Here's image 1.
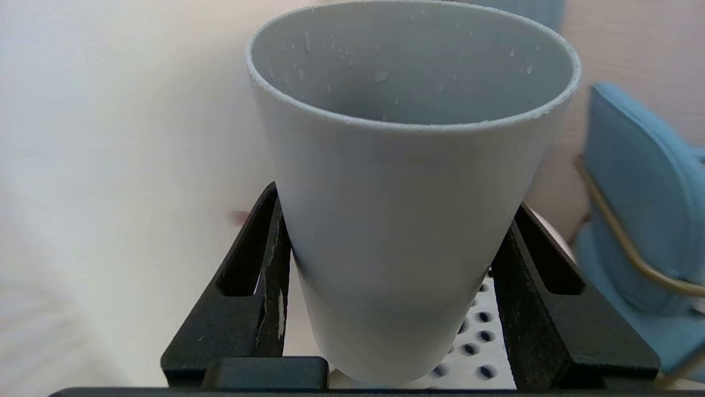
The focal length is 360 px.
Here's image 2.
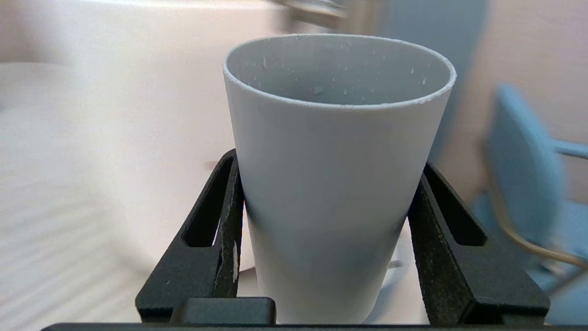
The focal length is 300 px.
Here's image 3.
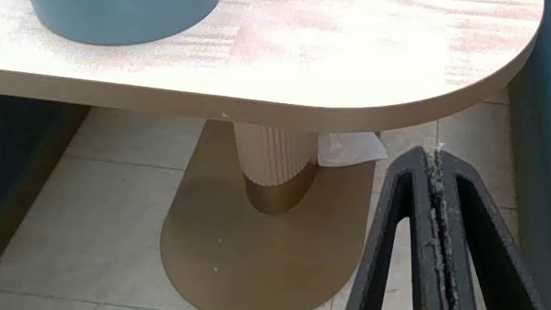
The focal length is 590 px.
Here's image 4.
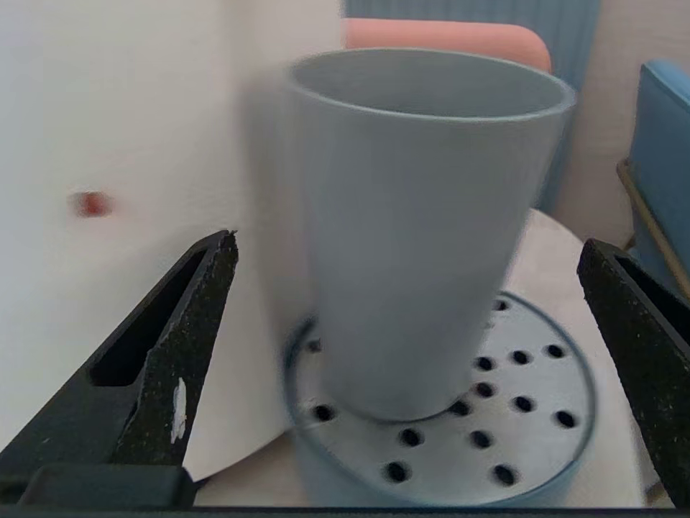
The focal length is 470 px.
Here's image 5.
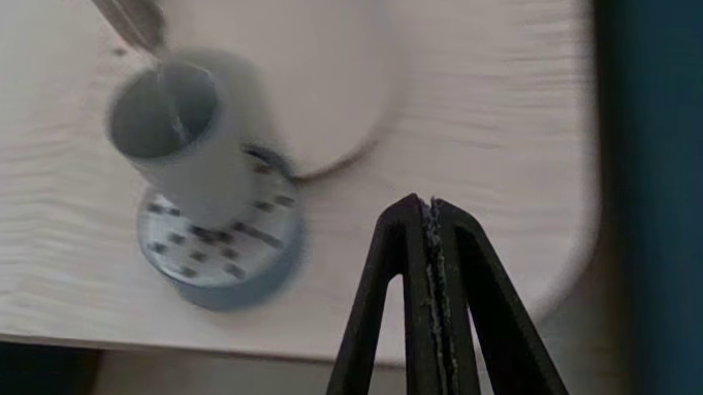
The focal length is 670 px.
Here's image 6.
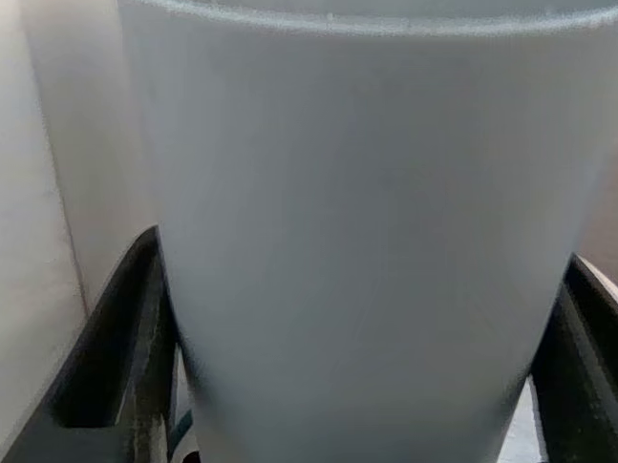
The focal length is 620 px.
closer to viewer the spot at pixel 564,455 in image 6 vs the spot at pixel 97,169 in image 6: the spot at pixel 564,455 in image 6
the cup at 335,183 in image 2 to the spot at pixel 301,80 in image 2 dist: 0.07 meters
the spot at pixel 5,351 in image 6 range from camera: 0.11 meters
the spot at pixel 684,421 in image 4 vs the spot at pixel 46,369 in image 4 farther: the spot at pixel 46,369 in image 4
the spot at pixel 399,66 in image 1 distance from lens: 0.12 meters
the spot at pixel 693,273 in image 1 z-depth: 0.50 meters
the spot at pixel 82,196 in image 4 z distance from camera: 0.12 meters
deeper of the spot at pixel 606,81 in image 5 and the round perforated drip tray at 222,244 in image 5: the spot at pixel 606,81 in image 5
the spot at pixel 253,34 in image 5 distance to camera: 0.42 meters
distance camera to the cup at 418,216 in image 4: 0.12 meters
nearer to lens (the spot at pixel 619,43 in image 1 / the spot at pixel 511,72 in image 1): the spot at pixel 511,72 in image 1
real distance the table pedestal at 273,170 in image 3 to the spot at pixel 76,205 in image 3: 0.42 meters
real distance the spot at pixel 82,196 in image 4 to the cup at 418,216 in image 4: 0.09 meters
